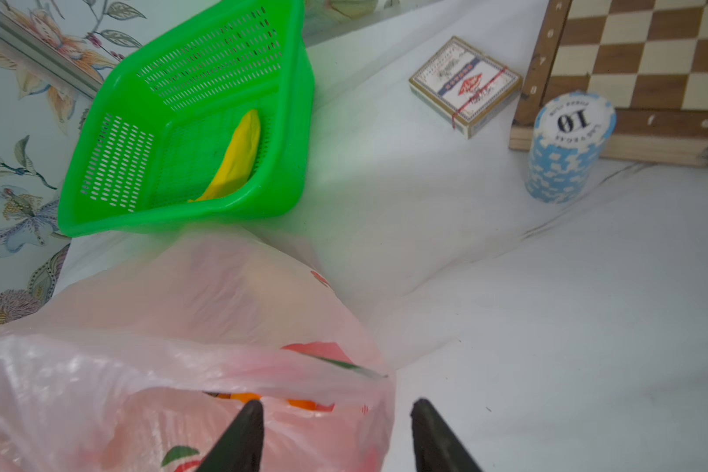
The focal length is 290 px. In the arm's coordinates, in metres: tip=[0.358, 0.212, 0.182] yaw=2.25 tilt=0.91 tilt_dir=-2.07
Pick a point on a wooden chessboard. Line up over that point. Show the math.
Wooden chessboard: pixel (670, 59)
Spot straight below the gripper: (423, 384)
Gap right in the image ≈ 0.191 m
Gap up in the image ≈ 0.194 m
Image right, in the arm's axes = (cos(yaw), sin(yaw)) = (cos(2.25), sin(2.25)) = (-0.628, 0.778)
Image up, in the arm's axes = (-sin(yaw), cos(yaw)) = (-0.778, -0.628)
Move = gap right × image right + gap up × image up = 0.191 × (-0.628, 0.778) + 0.194 × (-0.778, -0.628) = (-0.271, 0.027) m
Target = tip + move = (0.358, 0.212) + (-0.271, 0.027) = (0.087, 0.239) m
Length of the move = √((-0.271)² + 0.027²) = 0.272 m
Lined up to begin with (within 0.02 m)? 0.272 ≥ 0.02, so no
